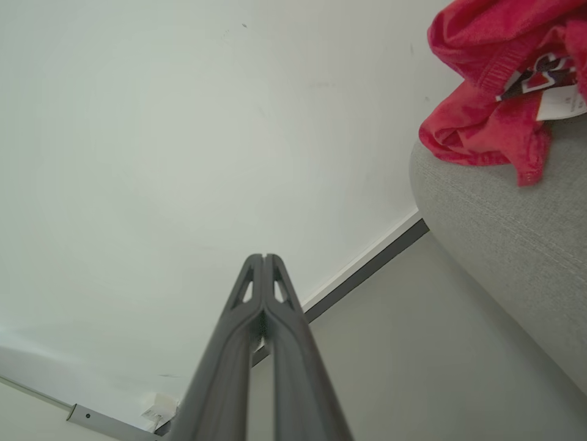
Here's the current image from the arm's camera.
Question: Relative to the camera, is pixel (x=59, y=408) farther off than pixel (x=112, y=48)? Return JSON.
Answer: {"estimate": true}

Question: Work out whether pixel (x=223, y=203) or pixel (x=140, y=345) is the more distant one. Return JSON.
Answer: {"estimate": "pixel (x=140, y=345)"}

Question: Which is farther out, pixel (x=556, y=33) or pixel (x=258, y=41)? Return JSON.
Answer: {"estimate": "pixel (x=258, y=41)"}

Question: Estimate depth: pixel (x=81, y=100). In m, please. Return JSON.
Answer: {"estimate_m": 0.537}

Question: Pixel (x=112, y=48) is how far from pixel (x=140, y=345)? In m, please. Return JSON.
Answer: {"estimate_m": 0.751}

